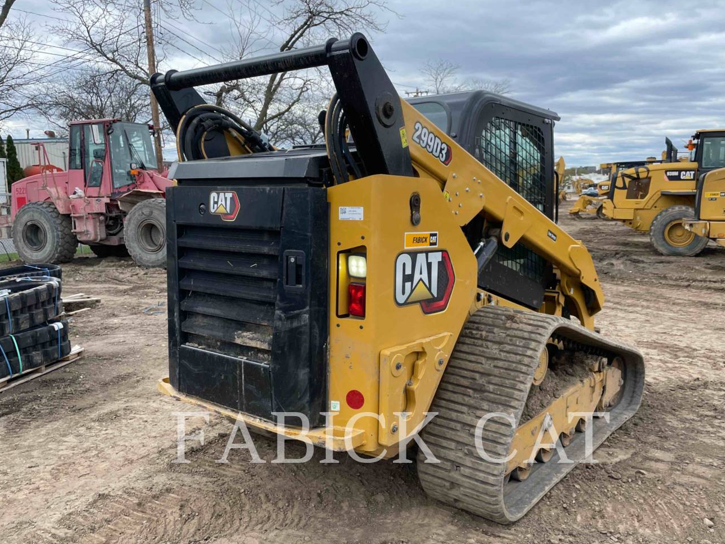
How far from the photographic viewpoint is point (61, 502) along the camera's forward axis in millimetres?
3395

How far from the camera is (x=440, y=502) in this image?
3.25m

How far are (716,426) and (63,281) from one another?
10.8 m

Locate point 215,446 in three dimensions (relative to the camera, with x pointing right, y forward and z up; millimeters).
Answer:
(-975, 4087, -1153)

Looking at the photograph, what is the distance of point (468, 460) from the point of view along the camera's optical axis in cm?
290

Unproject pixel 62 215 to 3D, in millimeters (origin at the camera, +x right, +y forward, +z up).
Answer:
(-6396, 13299, 1200)

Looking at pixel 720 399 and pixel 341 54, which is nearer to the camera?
pixel 341 54

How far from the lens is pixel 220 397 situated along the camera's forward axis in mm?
2987

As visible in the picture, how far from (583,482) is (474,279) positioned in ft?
4.76

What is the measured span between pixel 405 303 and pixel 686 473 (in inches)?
91.5

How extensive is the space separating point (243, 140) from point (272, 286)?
1.43 meters

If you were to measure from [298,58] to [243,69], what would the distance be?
1.40ft

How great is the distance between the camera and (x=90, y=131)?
1296 centimetres

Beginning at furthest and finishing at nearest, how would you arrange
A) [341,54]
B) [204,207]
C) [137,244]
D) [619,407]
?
[137,244] → [619,407] → [204,207] → [341,54]

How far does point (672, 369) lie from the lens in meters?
5.81

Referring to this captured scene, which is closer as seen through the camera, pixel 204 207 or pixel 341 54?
pixel 341 54

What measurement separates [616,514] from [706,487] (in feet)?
2.25

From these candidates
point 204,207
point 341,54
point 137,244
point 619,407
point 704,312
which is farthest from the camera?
point 137,244

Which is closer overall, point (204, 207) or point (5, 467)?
point (204, 207)

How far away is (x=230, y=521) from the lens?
3180mm

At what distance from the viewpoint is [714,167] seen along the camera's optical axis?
14.4 metres

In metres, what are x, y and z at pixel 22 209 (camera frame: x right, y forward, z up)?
(-7.34, 13.48, 1.35)

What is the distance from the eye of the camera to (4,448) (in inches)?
164
